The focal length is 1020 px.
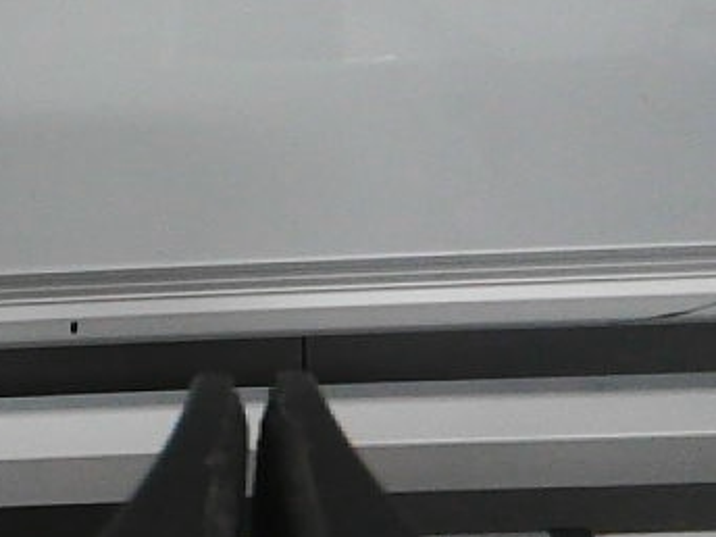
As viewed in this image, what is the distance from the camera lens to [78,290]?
242mm

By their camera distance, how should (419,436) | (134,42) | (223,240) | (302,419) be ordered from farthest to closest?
(419,436) → (223,240) → (134,42) → (302,419)

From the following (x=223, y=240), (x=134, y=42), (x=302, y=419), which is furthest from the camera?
(x=223, y=240)

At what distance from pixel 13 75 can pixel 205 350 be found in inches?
3.49

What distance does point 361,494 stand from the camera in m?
0.09

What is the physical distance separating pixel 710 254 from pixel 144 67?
137 mm

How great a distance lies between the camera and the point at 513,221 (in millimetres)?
240

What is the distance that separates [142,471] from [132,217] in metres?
0.07

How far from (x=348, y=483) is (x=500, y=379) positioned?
0.19 m

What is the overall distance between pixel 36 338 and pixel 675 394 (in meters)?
0.16

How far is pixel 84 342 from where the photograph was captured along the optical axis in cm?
25.2

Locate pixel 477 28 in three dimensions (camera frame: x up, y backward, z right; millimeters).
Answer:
(48, -205, 24)

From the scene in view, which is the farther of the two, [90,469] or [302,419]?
[90,469]

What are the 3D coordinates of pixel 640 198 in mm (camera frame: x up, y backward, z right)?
(16, -237, 62)

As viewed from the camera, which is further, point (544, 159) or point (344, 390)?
point (344, 390)

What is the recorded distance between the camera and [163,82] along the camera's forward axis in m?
0.21

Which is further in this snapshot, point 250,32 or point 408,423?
point 408,423

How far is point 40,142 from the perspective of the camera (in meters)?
0.22

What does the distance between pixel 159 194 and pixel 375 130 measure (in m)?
0.05

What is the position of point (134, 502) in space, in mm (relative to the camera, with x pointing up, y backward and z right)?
(-19, -85, -18)

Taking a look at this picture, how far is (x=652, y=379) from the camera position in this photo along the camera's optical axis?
279mm

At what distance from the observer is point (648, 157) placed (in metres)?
0.23

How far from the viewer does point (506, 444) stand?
0.29 meters
